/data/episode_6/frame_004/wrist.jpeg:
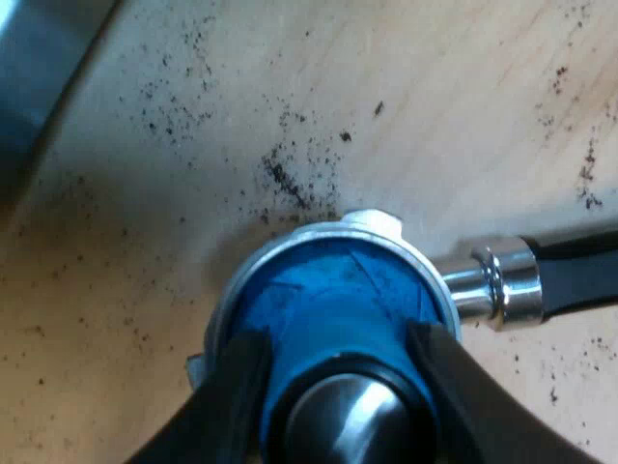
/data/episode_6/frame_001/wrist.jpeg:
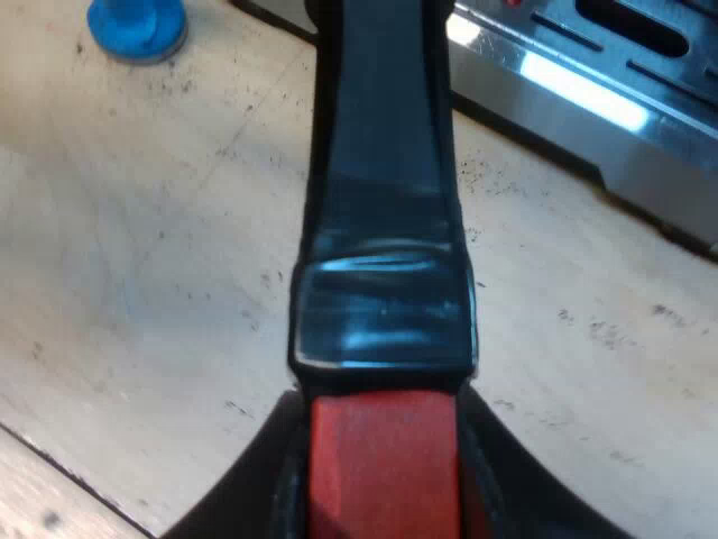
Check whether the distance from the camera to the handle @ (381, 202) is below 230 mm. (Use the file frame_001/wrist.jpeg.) yes
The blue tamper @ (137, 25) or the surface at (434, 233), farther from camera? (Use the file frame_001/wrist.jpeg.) Looks like the blue tamper @ (137, 25).
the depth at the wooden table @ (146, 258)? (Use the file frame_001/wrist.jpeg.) Looks like 332 mm.
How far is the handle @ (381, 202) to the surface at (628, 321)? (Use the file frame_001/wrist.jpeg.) Somewhere around 267 mm.
